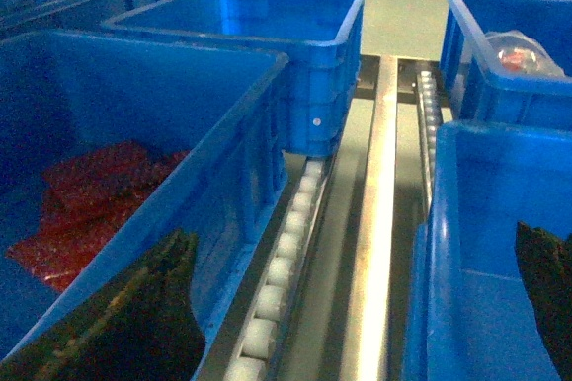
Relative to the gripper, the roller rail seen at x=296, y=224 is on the left.
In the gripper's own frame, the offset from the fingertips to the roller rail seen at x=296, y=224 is 1.6 inches left, 9.1 inches down and 11.0 inches forward.
